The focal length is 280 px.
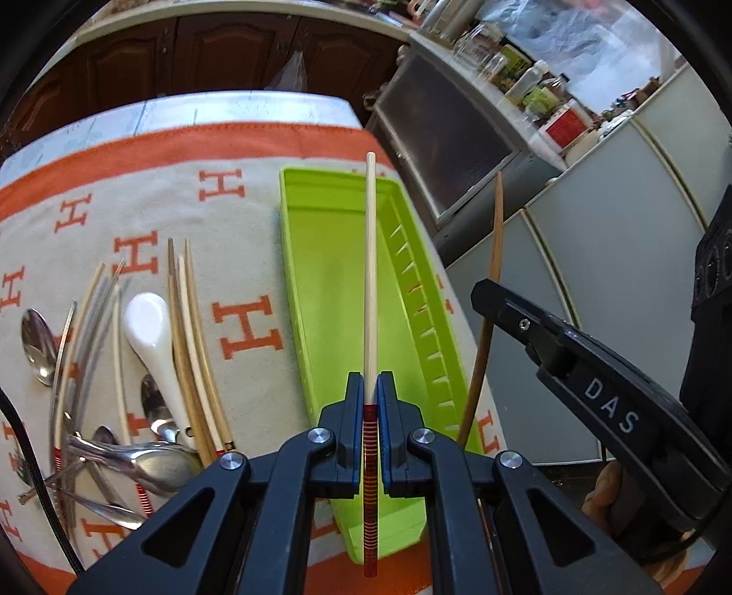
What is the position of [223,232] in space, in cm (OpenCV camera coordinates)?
(-12.3, -6.9, 21.9)

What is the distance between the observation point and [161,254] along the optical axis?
18.9 cm

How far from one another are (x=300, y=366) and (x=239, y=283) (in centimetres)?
8.5

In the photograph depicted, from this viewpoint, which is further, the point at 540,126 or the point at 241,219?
the point at 540,126

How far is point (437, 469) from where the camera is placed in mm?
66

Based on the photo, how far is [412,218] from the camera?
0.250 meters

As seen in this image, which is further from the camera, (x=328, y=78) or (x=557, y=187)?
(x=328, y=78)

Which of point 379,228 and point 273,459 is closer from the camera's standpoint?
point 273,459

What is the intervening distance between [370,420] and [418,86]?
3.072 feet

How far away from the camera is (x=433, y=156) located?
680mm

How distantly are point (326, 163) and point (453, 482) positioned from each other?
331mm

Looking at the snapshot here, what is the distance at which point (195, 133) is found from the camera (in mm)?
243

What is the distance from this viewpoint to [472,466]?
2.77 inches

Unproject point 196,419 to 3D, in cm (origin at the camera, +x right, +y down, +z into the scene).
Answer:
(-11.3, 7.4, 15.6)

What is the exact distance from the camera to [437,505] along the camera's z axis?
0.179 ft

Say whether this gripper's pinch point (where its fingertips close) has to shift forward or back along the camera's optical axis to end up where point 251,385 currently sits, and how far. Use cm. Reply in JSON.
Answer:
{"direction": "forward", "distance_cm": 5.7}

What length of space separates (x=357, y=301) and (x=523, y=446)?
610mm

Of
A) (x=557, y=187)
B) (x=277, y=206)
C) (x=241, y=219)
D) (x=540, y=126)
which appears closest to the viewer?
(x=241, y=219)

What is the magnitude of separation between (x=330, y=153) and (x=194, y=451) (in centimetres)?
34.1

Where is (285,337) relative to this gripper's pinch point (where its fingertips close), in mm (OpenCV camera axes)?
(-60, -14, 80)

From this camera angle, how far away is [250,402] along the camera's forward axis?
182 mm

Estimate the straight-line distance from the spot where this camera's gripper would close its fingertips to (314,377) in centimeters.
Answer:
8.6

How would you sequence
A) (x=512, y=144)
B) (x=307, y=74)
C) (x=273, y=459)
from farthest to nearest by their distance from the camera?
(x=307, y=74) → (x=512, y=144) → (x=273, y=459)

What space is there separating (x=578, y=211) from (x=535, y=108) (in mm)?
387

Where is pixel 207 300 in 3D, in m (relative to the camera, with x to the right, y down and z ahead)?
(-0.122, -0.008, 0.195)

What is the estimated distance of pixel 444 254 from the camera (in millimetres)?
790

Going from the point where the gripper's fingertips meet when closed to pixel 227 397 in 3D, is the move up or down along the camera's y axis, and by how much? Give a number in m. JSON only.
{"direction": "down", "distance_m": 0.026}
